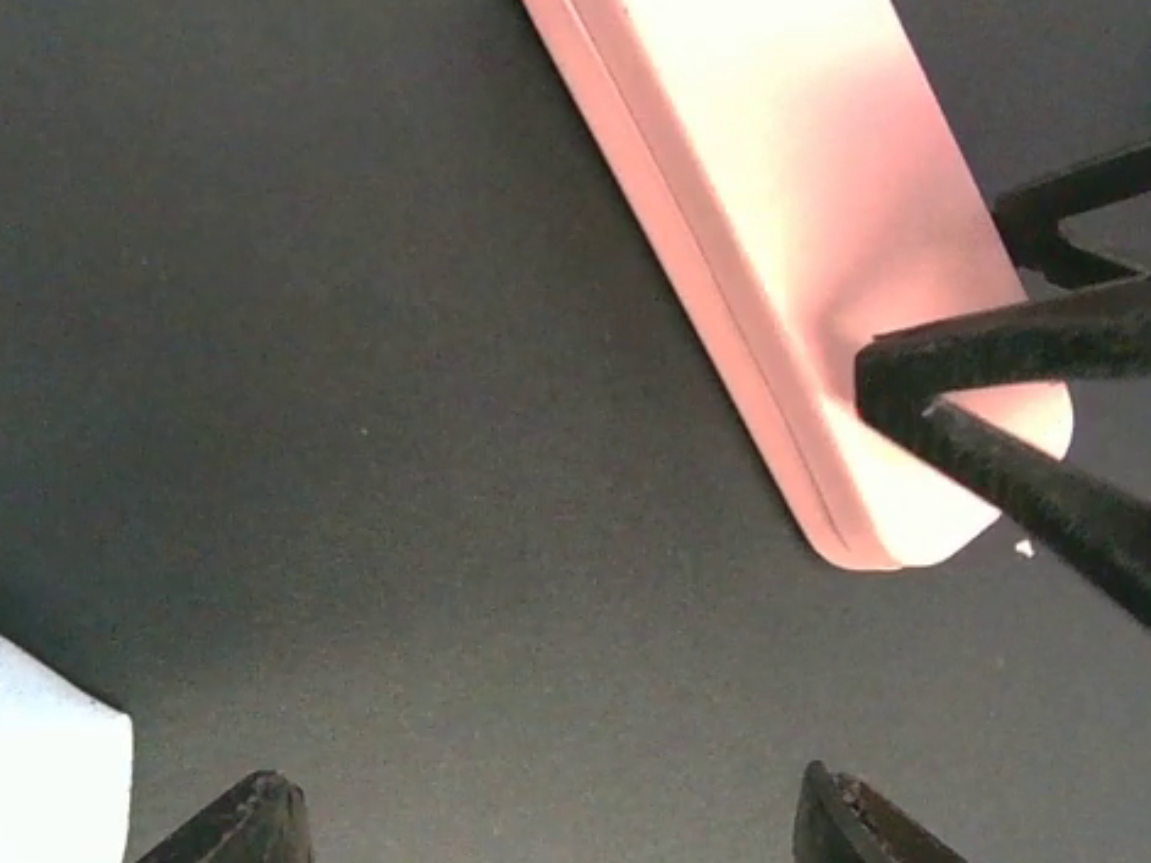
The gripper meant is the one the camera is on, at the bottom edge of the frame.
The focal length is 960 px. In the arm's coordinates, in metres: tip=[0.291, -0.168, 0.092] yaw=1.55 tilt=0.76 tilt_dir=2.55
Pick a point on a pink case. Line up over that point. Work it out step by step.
Pink case: pixel (727, 40)
Where the gripper would land: (345, 750)
Gap right in the image ≈ 0.058 m
Gap up in the image ≈ 0.134 m
Image right, in the arm's axes = (cos(yaw), sin(yaw)) = (cos(1.55), sin(1.55)) = (0.021, 1.000)
Image up, in the arm's axes = (-sin(yaw), cos(yaw)) = (-1.000, 0.021)
Move = gap right × image right + gap up × image up = 0.058 × (0.021, 1.000) + 0.134 × (-1.000, 0.021) = (-0.133, 0.061) m
Goal = tip + move = (0.291, -0.168) + (-0.133, 0.061) = (0.158, -0.107) m
Length of the move = √((-0.133)² + 0.061²) = 0.146 m
Lined up before moving (within 0.02 m)? 0.146 ≥ 0.02, so no
